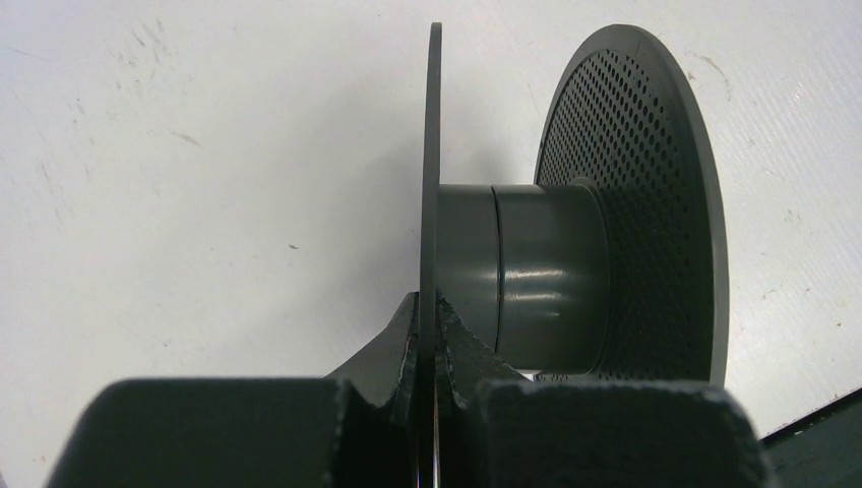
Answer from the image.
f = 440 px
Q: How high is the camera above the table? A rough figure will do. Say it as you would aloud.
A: thirty-one centimetres
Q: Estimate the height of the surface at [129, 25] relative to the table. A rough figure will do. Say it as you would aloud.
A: zero centimetres
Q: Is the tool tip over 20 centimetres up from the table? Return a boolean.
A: false
